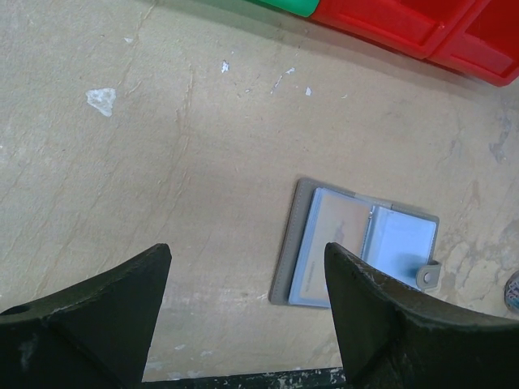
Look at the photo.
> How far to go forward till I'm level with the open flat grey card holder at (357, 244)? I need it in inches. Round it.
3 in or so.
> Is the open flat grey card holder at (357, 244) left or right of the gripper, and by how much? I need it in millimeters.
90 mm right, roughly.
